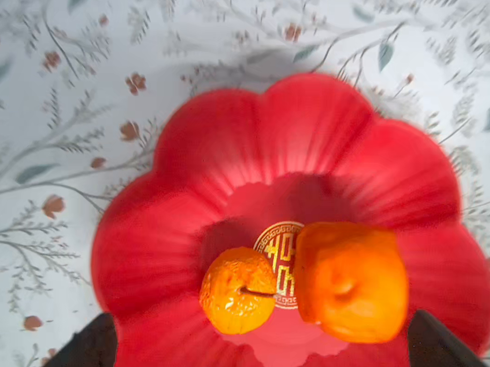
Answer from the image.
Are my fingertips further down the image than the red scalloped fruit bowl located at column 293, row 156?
yes
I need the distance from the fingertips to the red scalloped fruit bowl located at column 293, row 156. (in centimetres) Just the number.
16.7
